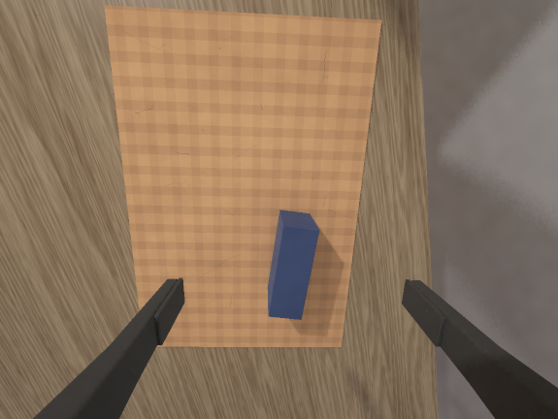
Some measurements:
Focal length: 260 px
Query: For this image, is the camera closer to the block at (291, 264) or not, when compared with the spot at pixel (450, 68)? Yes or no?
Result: Yes.
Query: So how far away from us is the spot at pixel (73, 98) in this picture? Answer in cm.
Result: Approx. 24.1 centimeters.
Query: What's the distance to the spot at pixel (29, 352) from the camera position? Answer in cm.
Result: Approx. 31.2 centimeters.
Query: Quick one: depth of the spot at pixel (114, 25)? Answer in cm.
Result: Approx. 22.5 centimeters.
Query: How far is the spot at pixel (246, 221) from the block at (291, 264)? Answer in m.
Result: Approx. 0.074 meters.
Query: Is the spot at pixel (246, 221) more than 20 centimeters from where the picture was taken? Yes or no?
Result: Yes.
